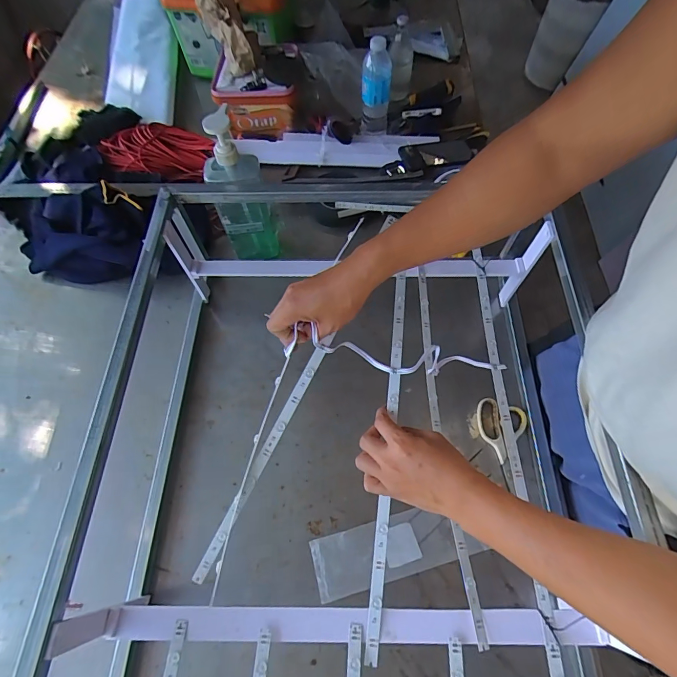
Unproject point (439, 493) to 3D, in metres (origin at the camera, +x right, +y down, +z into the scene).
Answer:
(0.108, 0.166, 0.411)

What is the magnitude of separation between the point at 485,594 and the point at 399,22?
112.2 centimetres

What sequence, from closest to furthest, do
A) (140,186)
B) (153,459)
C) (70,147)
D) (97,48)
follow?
(153,459)
(140,186)
(70,147)
(97,48)

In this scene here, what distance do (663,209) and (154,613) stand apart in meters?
0.641

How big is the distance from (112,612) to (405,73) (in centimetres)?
118.7

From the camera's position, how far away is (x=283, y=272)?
65.2cm

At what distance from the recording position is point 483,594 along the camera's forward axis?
1.751 ft

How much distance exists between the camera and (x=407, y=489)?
1.411 ft

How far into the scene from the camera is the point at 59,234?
749 mm

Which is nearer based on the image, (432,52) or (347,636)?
(347,636)

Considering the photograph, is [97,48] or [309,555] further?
[97,48]

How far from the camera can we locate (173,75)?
0.981 meters

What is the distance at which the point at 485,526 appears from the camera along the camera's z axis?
374 mm

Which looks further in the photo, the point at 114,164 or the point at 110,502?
the point at 114,164

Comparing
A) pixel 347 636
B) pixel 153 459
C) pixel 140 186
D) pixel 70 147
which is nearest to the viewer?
pixel 347 636

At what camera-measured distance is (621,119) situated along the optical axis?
0.933ft

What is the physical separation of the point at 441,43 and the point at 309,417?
113.9 centimetres

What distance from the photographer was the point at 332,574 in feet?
1.771

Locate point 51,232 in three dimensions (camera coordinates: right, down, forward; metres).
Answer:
(-0.566, -0.208, 0.758)

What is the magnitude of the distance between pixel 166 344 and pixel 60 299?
0.249 metres

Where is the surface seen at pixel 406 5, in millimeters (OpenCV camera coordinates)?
(207, -1017, 1174)

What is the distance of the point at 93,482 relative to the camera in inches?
16.58

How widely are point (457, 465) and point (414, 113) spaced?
844 mm
